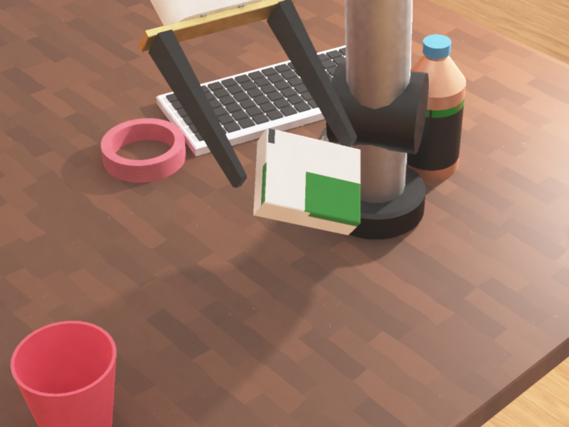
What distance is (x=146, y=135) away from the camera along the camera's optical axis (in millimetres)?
1350

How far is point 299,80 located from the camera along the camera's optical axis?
142.3cm

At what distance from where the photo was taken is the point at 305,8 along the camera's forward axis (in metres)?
1.610

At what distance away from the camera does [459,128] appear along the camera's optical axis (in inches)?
49.23

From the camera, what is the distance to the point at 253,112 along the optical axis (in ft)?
4.479

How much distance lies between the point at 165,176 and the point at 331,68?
0.289 meters

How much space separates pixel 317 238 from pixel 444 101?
20.3cm

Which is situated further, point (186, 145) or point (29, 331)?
point (186, 145)

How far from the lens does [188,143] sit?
4.373 feet

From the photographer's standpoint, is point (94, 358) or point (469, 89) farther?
point (469, 89)

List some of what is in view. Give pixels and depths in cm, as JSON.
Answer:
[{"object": "bottle", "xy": [439, 112], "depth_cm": 121.8}]

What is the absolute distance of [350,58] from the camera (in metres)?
1.086

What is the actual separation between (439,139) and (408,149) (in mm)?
118

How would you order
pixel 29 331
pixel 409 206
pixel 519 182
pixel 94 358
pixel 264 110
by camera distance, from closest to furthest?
1. pixel 94 358
2. pixel 29 331
3. pixel 409 206
4. pixel 519 182
5. pixel 264 110

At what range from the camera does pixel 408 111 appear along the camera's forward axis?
110.5cm

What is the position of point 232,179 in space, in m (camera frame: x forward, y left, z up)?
(0.798, 0.038, 0.024)

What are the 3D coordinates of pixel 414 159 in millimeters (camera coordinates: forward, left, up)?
(1265, -148, 62)

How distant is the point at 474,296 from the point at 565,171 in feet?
0.817
